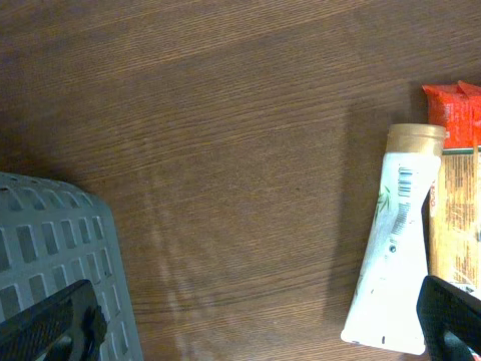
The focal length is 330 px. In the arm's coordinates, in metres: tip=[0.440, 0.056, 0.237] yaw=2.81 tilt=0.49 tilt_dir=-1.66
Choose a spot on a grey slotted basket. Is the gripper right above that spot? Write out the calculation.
Grey slotted basket: pixel (28, 239)
Where the gripper would land: (289, 219)
Error right in the picture ≈ -0.173 m
Error up in the picture ≈ -0.005 m
Picture right, in the arm's axes = (cos(yaw), sin(yaw)) = (cos(2.81), sin(2.81)) = (-0.946, 0.326)
Picture up, in the arm's axes = (-sin(yaw), cos(yaw)) = (-0.326, -0.946)
Move = error right × picture right + error up × picture up = -0.173 × (-0.946, 0.326) + (-0.005) × (-0.326, -0.946) = (0.165, -0.052) m
Target = tip + move = (0.440, 0.056) + (0.165, -0.052) = (0.605, 0.004) m
Distance to move = √(0.165² + (-0.052)²) = 0.173 m
Lined up (within 0.02 m)? 0.173 ≥ 0.02, so no
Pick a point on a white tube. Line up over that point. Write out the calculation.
White tube: pixel (382, 322)
Where the gripper would land: (289, 219)
Error right in the picture ≈ 0.090 m
Error up in the picture ≈ -0.094 m
Picture right, in the arm's axes = (cos(yaw), sin(yaw)) = (cos(2.81), sin(2.81)) = (-0.946, 0.326)
Picture up, in the arm's axes = (-sin(yaw), cos(yaw)) = (-0.326, -0.946)
Move = error right × picture right + error up × picture up = 0.090 × (-0.946, 0.326) + (-0.094) × (-0.326, -0.946) = (-0.054, 0.118) m
Target = tip + move = (0.440, 0.056) + (-0.054, 0.118) = (0.386, 0.174) m
Distance to move = √((-0.054)² + 0.118²) = 0.130 m
Already lined up (within 0.02 m)? 0.130 ≥ 0.02, so no
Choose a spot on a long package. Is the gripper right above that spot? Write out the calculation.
Long package: pixel (480, 192)
Where the gripper would land: (289, 219)
Error right in the picture ≈ 0.171 m
Error up in the picture ≈ 0.030 m
Picture right, in the arm's axes = (cos(yaw), sin(yaw)) = (cos(2.81), sin(2.81)) = (-0.946, 0.326)
Picture up, in the arm's axes = (-sin(yaw), cos(yaw)) = (-0.326, -0.946)
Move = error right × picture right + error up × picture up = 0.171 × (-0.946, 0.326) + 0.030 × (-0.326, -0.946) = (-0.172, 0.027) m
Target = tip + move = (0.440, 0.056) + (-0.172, 0.027) = (0.268, 0.083) m
Distance to move = √((-0.172)² + 0.027²) = 0.174 m
Lined up (within 0.02 m)? 0.174 ≥ 0.02, so no
